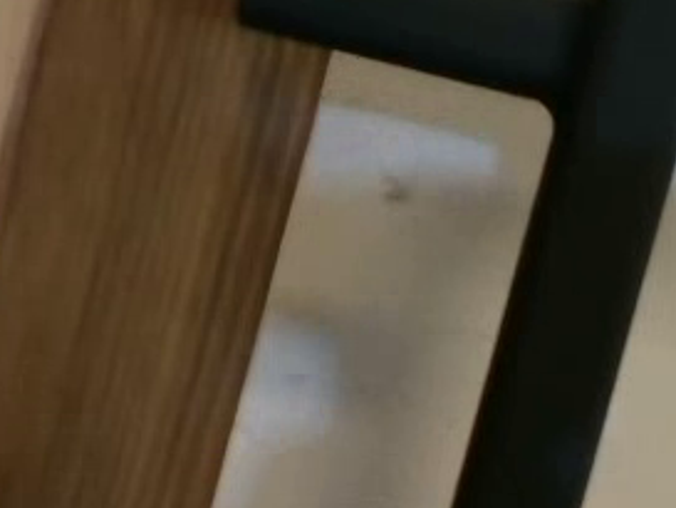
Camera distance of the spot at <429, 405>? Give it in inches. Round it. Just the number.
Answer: 10
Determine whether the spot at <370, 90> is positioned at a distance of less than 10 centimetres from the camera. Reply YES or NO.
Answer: NO
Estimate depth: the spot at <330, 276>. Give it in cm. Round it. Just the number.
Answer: 25
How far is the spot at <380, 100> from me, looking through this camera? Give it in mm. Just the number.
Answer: 251
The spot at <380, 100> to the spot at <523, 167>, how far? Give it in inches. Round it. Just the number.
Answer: 1
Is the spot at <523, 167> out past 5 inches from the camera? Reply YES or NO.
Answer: YES
